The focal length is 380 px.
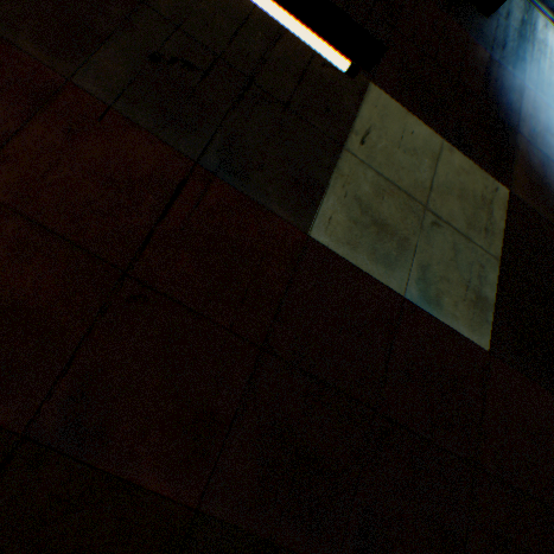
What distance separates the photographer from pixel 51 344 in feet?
9.84

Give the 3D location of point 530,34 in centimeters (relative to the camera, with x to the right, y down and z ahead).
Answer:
(561, -537, 896)

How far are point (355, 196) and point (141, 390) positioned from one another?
11.5 feet

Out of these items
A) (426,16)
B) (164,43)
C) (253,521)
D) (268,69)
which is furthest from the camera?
(426,16)

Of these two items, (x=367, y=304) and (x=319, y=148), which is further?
(x=319, y=148)

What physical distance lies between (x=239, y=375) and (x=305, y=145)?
302cm

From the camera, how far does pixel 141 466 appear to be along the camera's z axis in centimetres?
305

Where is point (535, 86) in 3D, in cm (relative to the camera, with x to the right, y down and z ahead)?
(531, -394, 832)

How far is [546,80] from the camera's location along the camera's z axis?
8617mm

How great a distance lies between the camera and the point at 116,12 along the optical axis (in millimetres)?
4222

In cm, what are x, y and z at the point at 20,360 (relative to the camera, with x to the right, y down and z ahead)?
(-204, 66, 287)

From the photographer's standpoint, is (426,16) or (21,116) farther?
(426,16)

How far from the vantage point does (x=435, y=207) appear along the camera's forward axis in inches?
226

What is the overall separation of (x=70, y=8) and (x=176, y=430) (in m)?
4.49

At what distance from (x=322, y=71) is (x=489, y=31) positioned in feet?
16.3

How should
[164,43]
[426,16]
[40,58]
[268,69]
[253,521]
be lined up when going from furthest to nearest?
1. [426,16]
2. [268,69]
3. [164,43]
4. [40,58]
5. [253,521]

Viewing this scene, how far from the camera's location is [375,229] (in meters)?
5.05

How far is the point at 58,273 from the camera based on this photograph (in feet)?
10.4

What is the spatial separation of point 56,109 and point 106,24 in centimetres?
131

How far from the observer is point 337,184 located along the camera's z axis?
499 centimetres

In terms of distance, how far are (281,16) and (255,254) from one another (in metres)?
2.14

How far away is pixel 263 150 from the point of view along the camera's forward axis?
4.60 metres
